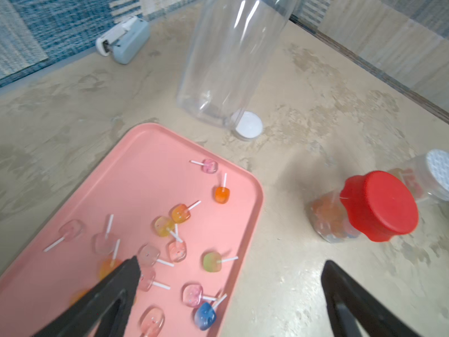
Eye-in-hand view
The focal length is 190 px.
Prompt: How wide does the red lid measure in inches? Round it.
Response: For the red lid, the width is 3 inches.

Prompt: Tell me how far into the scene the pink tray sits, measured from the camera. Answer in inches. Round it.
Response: From the viewpoint of this photo, the pink tray is 10 inches away.

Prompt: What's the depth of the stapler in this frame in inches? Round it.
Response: The camera is separated from the stapler by 13 inches.

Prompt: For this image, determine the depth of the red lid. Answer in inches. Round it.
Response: Measured from the camera, the red lid is 7 inches away.

